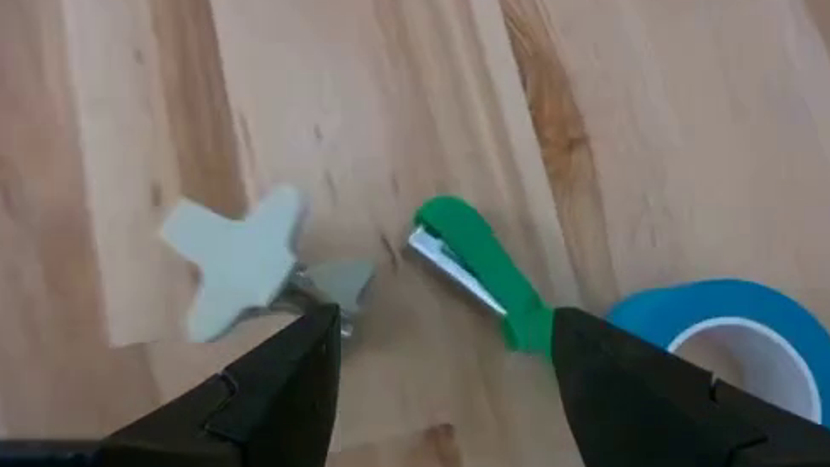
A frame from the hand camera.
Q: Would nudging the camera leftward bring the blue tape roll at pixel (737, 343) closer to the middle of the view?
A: No.
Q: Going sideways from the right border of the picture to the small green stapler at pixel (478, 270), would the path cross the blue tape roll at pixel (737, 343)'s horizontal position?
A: Yes.
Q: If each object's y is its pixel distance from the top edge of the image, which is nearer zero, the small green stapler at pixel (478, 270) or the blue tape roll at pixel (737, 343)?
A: The small green stapler.
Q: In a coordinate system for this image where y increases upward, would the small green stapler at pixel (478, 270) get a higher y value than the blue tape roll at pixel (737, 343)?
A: Yes.
